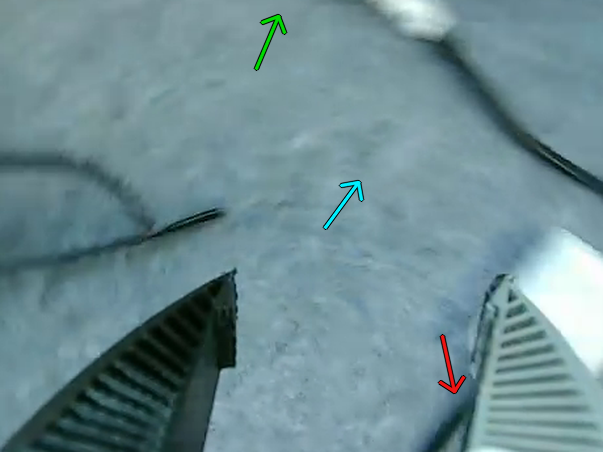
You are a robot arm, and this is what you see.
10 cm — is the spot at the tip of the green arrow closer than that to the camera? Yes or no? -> No.
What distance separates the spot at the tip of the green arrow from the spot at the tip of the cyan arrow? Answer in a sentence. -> Going straight from the spot at the tip of the green arrow to the spot at the tip of the cyan arrow covers 6.8 cm.
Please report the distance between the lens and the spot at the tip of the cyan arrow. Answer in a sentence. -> From the look of it, the spot at the tip of the cyan arrow is 21.5 cm from the camera.
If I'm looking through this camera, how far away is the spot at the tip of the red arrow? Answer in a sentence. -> From the look of it, the spot at the tip of the red arrow is 21.4 cm from the camera.
